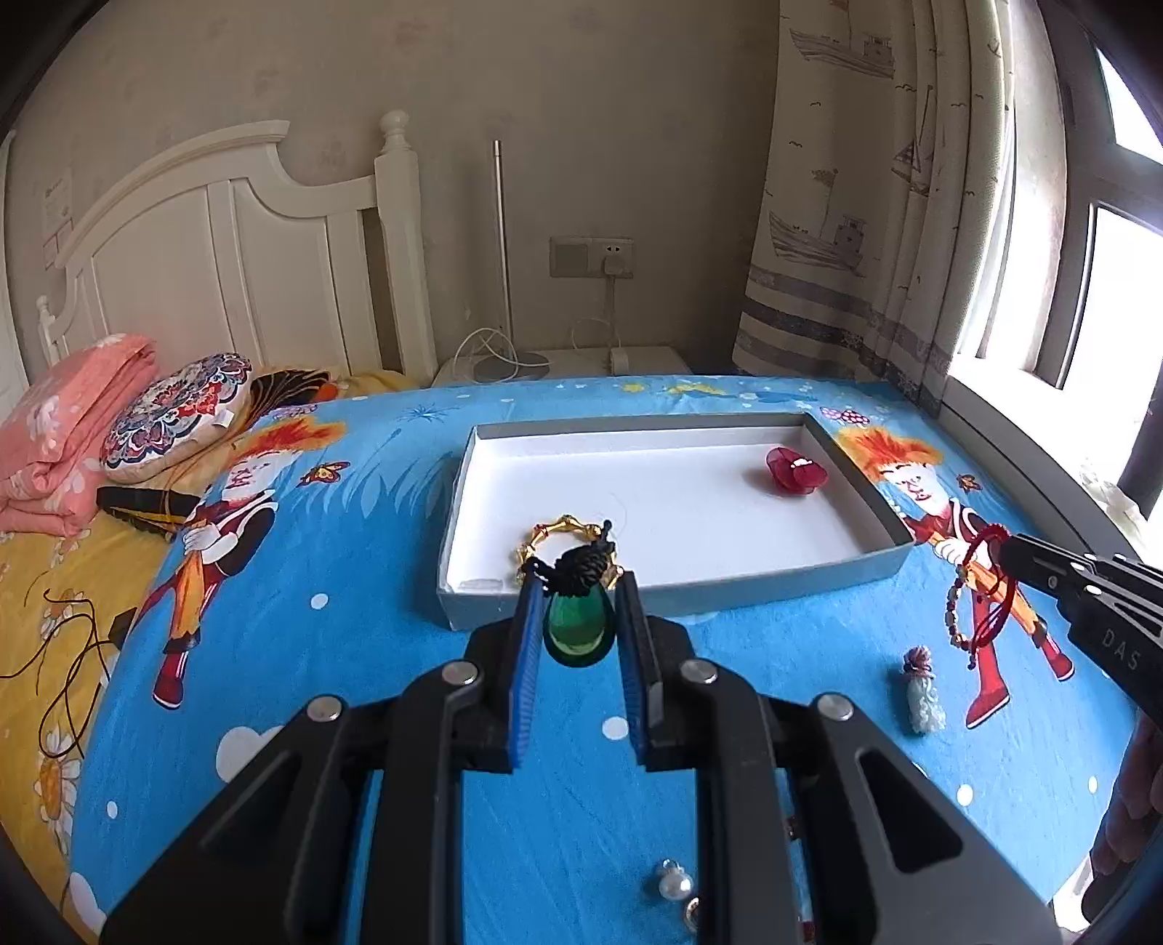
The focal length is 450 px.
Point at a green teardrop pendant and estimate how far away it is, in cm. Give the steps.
Location: (579, 624)
Endpoints: (571, 596), (588, 665)
Size in pixels = sqrt((588 - 571)^2 + (665 - 596)^2) = 71 px
True size: about 1.9 cm
Distance = focal length * true size / size in pixels = 450 * 1.9 / 71 = 12.0 cm
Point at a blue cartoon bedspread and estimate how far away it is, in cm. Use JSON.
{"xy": [296, 585], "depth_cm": 25.3}
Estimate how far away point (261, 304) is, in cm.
78.2
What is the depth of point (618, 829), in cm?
14.8
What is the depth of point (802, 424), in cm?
37.1
